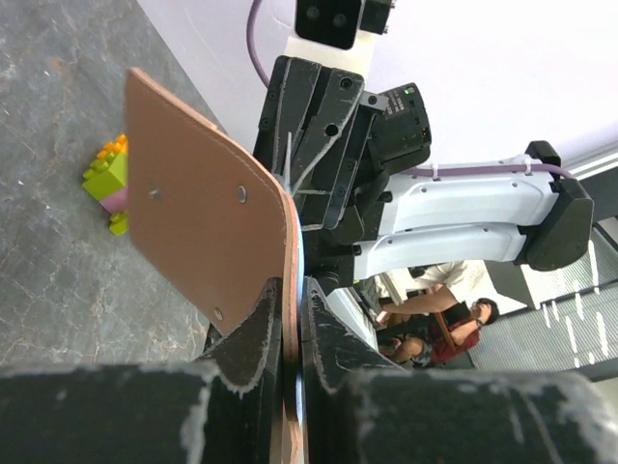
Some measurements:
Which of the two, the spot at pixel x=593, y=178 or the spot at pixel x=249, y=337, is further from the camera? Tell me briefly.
Farther: the spot at pixel x=593, y=178

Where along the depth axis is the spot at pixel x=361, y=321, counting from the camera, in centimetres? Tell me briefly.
Around 98.5 cm.

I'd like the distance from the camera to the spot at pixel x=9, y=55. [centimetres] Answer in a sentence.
It's 32.0 cm away.

